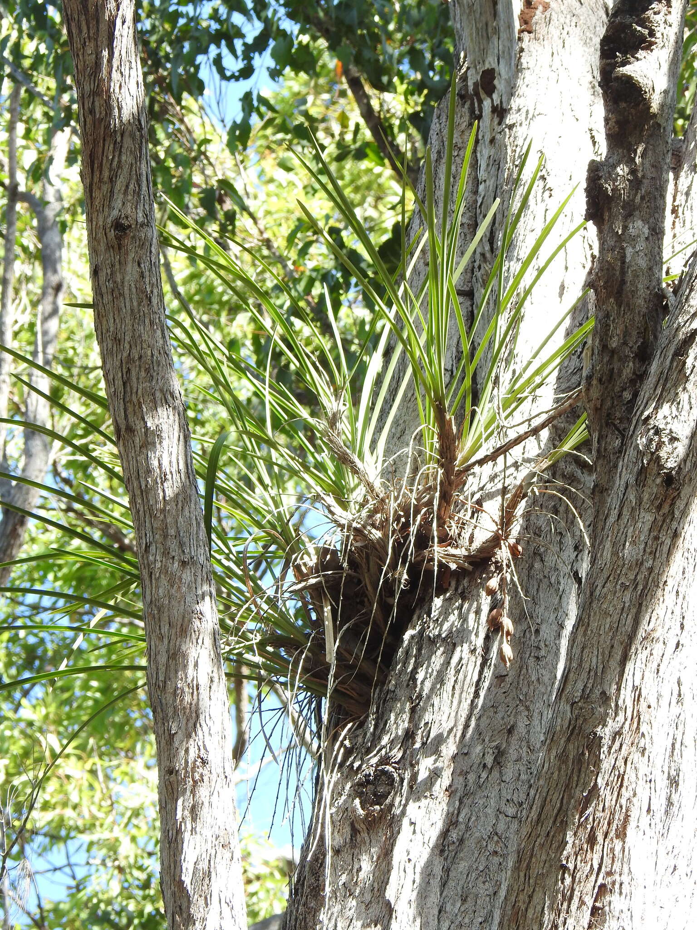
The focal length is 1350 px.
- What is the Euclidean distance between the bark knot seen at <374, 791> and the spot at <561, 223> (metres)?
- 1.01 metres.
- What is the Euclidean distance between the spot at <618, 186> and the spot at <627, 333> (metres)?
- 0.21 metres.
- Which of the spot at <561, 223> and the bark knot seen at <374, 791> is at the front, depth-wise?
- The bark knot seen at <374, 791>.
- Quick one: depth of the spot at <352, 506> (metres)?
- 2.18 metres.
- Tell me the distance from the camera to the spot at <618, 186>. I need it in metres.
- 1.87 metres.
- The spot at <627, 333> closer than 4 metres to the lens?
- Yes.
